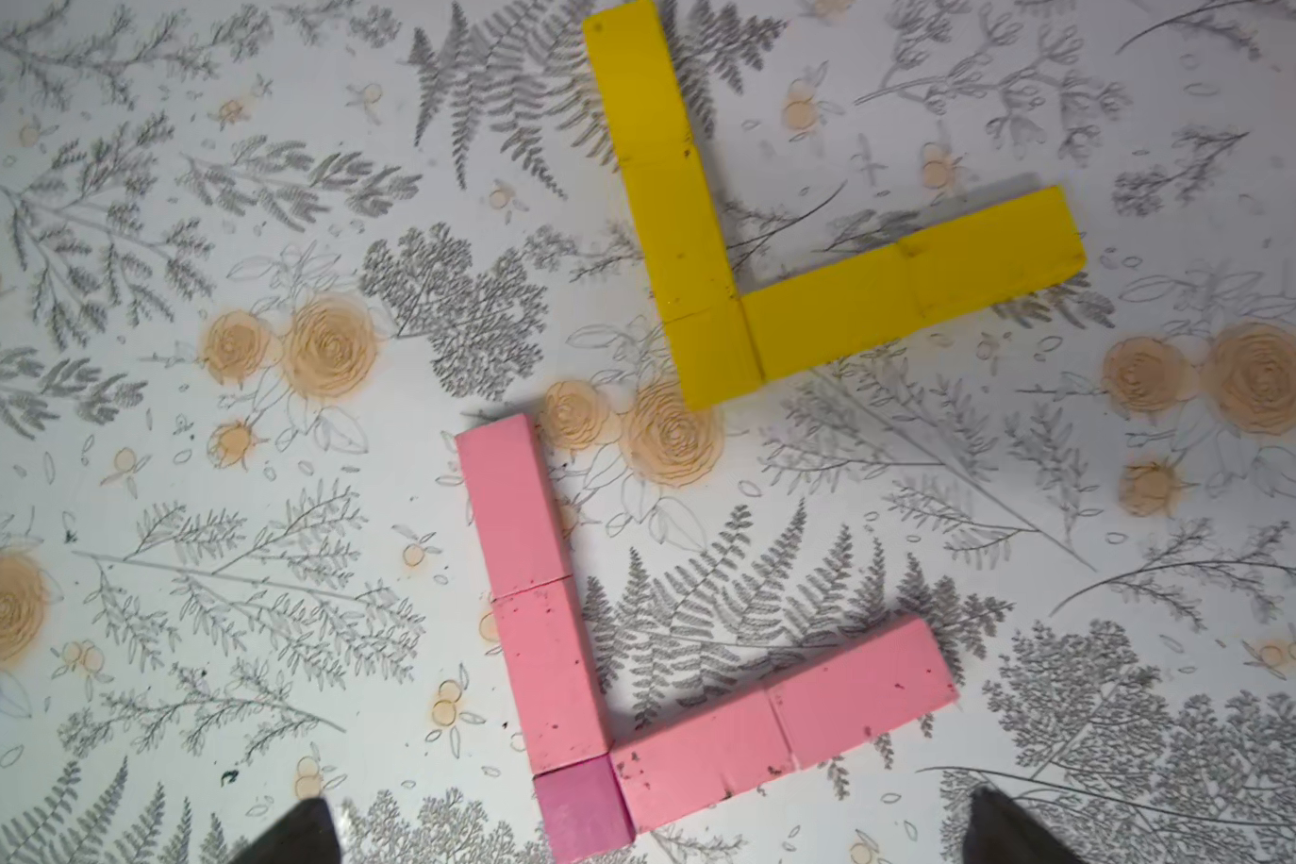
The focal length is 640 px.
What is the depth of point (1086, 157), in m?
0.25
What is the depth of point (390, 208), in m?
0.27
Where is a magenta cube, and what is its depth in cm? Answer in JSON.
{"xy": [580, 814], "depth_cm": 22.9}
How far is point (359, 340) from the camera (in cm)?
26.8
